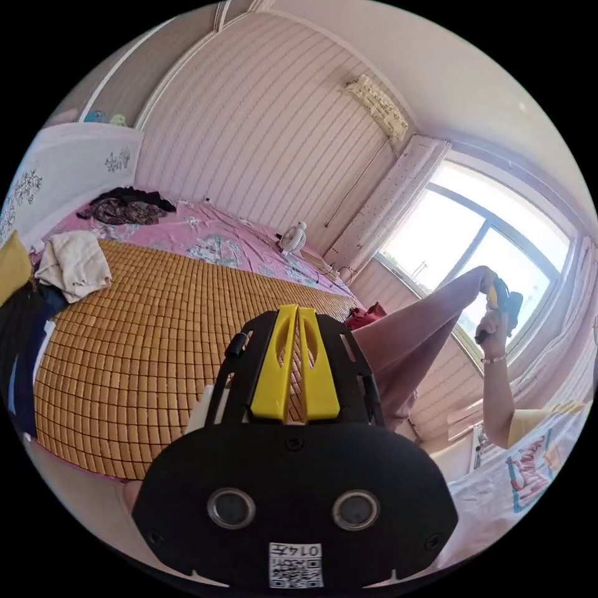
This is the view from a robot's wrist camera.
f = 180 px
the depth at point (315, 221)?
The depth is 212 cm.

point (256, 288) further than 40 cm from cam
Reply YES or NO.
YES

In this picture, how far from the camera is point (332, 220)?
Looks like 214 cm.

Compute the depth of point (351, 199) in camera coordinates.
I'd say 201 cm.

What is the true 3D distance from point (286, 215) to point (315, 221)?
I'd say 40 cm.

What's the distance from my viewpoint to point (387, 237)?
The depth is 184 cm.

